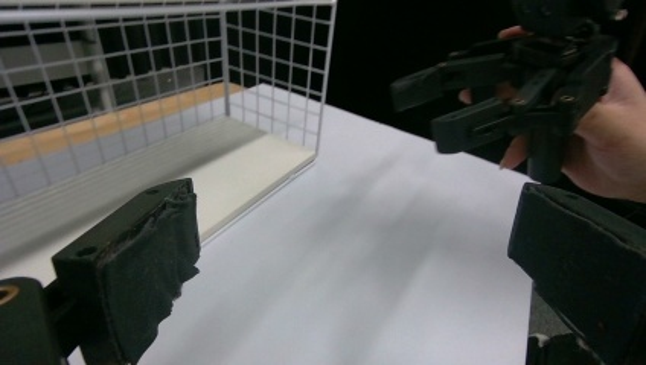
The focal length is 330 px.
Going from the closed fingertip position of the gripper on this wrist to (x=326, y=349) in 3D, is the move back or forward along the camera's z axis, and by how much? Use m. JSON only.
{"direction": "forward", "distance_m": 0.114}

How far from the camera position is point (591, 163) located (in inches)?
10.28

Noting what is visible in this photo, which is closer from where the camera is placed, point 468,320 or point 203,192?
point 468,320

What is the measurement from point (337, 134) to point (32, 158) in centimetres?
36.9

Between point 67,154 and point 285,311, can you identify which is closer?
point 285,311

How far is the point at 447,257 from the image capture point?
316mm

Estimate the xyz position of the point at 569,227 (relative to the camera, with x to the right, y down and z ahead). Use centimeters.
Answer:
(5.6, 1.0, 7.5)

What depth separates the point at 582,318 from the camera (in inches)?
2.81

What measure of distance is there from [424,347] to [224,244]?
18.3cm

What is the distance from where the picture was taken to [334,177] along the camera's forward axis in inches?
15.91

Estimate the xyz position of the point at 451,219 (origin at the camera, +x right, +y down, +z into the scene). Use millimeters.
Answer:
(142, 41, 365)

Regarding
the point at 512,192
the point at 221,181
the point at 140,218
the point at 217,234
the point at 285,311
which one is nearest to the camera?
the point at 140,218

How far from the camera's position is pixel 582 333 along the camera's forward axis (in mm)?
72

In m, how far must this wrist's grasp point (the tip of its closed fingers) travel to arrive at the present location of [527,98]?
0.14

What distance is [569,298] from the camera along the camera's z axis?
7.5 centimetres

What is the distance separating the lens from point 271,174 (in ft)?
1.22

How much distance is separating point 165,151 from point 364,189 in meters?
0.24

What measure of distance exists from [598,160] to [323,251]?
0.23m

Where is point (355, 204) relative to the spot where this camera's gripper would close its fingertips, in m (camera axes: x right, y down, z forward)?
(0.026, 0.016, 0.252)

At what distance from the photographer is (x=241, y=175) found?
36.2 centimetres

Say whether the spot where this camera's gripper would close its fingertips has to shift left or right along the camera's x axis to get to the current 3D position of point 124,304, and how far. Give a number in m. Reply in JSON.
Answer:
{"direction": "left", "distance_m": 0.048}

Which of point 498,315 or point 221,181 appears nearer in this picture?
point 498,315

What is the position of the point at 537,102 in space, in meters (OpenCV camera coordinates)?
(0.124, -0.047, 0.191)

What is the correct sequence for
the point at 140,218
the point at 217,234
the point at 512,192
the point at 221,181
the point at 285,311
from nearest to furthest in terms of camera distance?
the point at 140,218 < the point at 285,311 < the point at 217,234 < the point at 221,181 < the point at 512,192

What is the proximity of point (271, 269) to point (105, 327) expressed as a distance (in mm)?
223

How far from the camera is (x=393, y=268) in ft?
0.97

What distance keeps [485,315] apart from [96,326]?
11.05 inches
